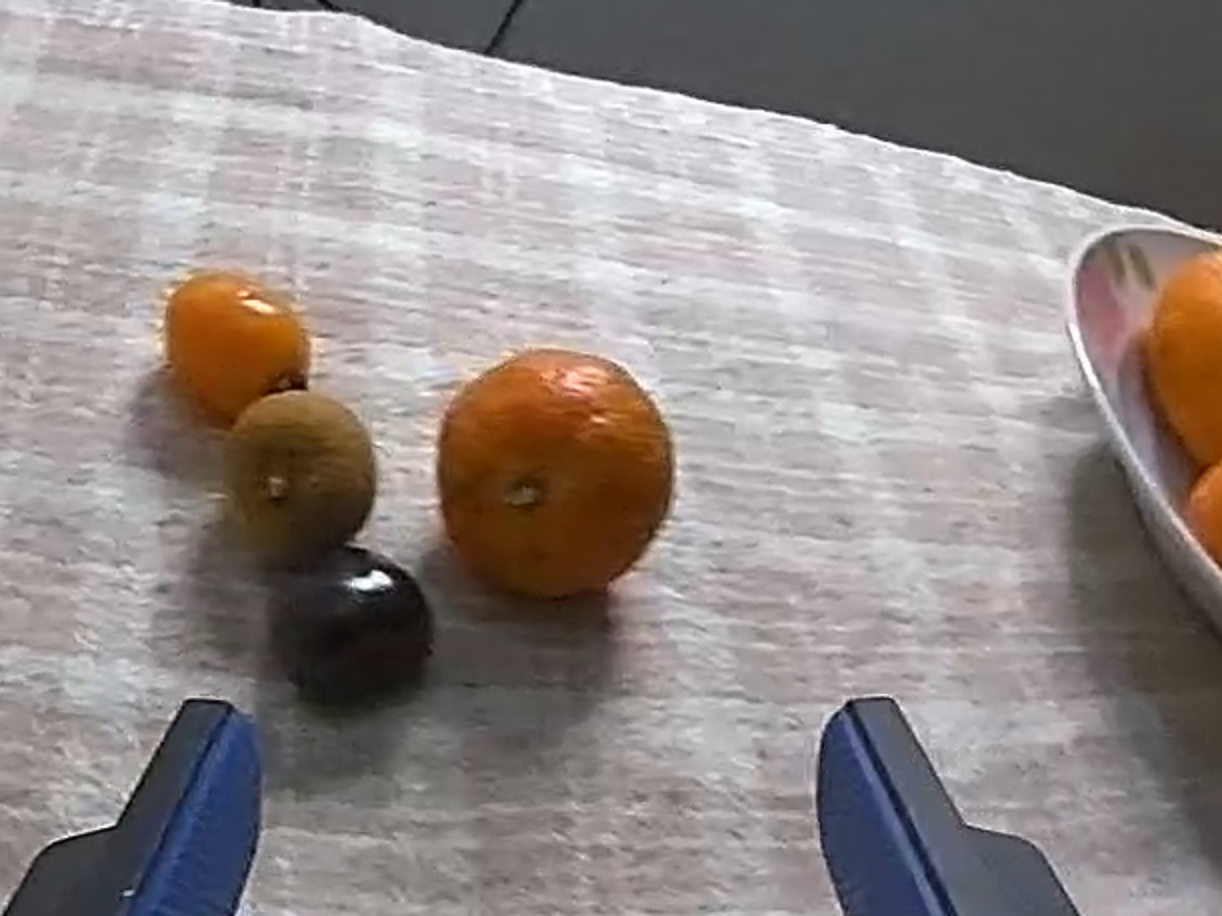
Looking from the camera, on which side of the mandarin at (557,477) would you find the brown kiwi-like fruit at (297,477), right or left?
Left
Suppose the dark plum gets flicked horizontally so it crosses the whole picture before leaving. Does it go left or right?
Right
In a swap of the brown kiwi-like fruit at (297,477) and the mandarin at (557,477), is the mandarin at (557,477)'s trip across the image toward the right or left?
Left
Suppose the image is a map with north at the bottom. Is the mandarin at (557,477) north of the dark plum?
No
